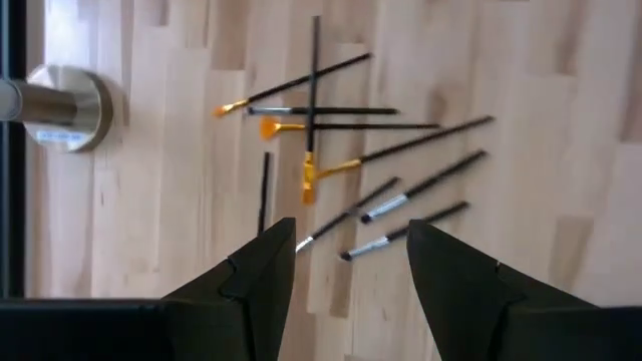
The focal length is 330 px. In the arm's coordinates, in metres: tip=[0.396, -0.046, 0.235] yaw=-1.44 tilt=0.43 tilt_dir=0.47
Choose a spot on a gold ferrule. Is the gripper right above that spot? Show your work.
Gold ferrule: pixel (353, 163)
Where the gripper would land: (368, 215)
Offset right in the image ≈ -0.013 m
Offset up in the image ≈ 0.051 m
Image right, in the arm's axes = (cos(yaw), sin(yaw)) = (cos(-1.44), sin(-1.44)) = (0.130, -0.991)
Image up, in the arm's axes = (-sin(yaw), cos(yaw)) = (0.991, 0.130)
Move = offset right × image right + offset up × image up = -0.013 × (0.130, -0.991) + 0.051 × (0.991, 0.130) = (0.049, 0.020) m
Target = tip + move = (0.396, -0.046) + (0.049, 0.020) = (0.445, -0.026) m
Distance to move = √(0.049² + 0.020²) = 0.053 m
Lined up (within 0.02 m)? 0.053 ≥ 0.02, so no
